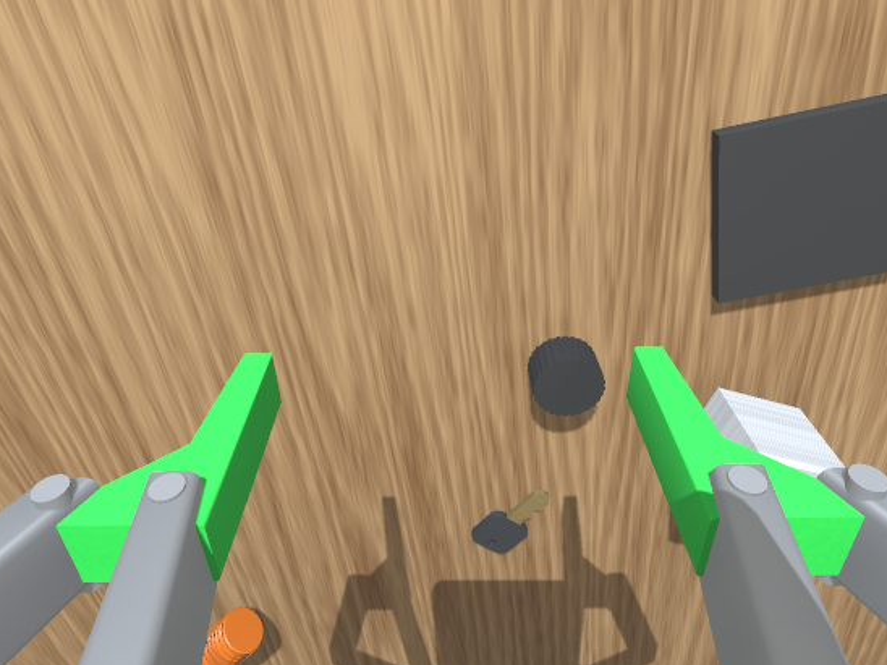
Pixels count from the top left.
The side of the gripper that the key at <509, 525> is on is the right.
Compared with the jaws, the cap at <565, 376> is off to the right.
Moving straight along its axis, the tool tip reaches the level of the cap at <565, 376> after 2.9 inches.
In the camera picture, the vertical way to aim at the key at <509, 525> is down.
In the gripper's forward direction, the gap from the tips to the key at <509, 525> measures 3.3 inches.
